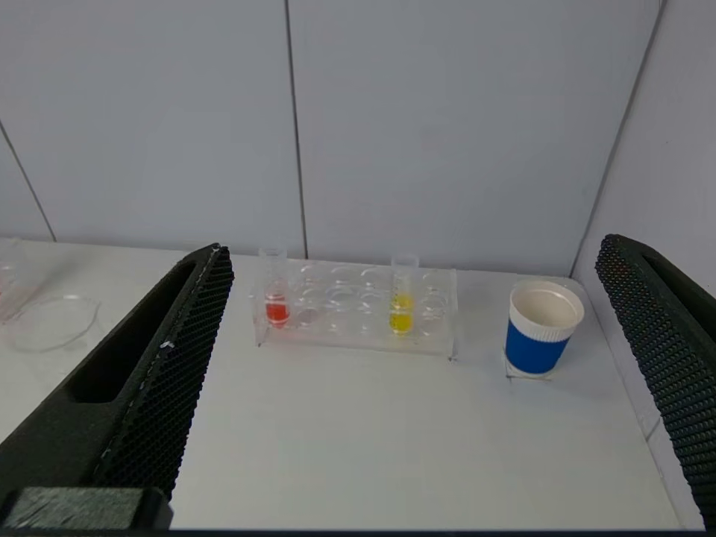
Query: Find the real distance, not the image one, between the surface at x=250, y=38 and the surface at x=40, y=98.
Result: 29.5 centimetres
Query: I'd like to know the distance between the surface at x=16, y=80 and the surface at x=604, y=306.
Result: 79.3 centimetres
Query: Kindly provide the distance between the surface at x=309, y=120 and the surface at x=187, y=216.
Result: 24.4 centimetres
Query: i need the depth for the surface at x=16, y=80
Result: 62.1 centimetres
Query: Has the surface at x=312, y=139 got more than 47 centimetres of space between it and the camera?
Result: yep
